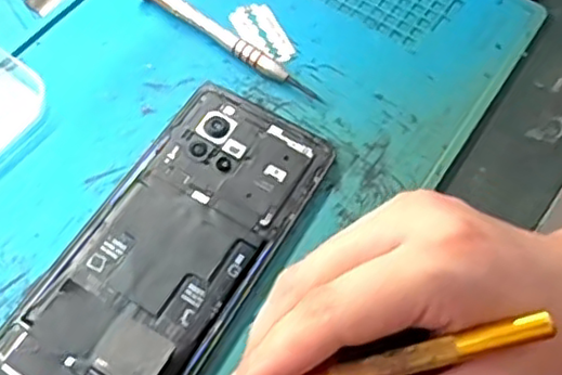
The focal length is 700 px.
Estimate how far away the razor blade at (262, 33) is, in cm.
36.3
